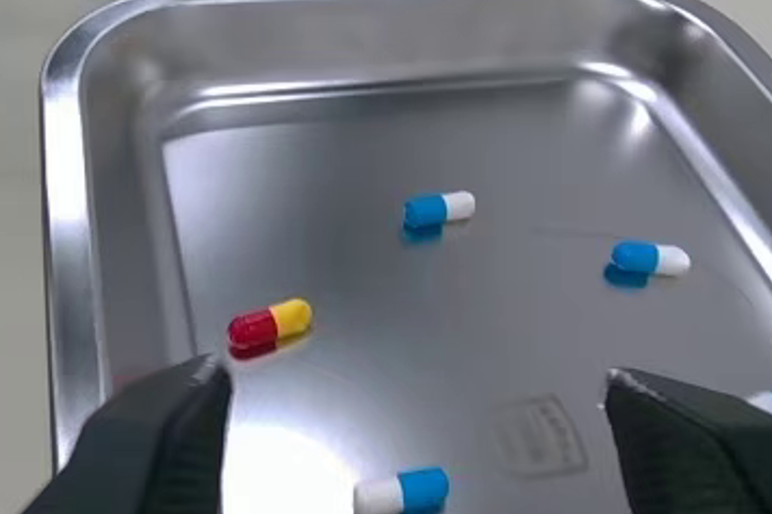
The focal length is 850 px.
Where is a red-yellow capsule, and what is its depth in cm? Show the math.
Pixel: (269, 326)
Edge pixels: (230, 339), (311, 312)
Size in pixels = √((311 - 230)² + (339 - 312)²) = 85 px
Real size ≈ 2.0 cm
Depth = focal length × real size / size in pixels = 850 × 2.0 / 85 = 20.0 cm
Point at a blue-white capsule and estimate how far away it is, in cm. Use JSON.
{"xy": [402, 497], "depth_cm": 17.0}
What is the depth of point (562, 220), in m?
0.23
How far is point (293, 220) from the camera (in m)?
0.22
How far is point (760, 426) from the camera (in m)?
0.08
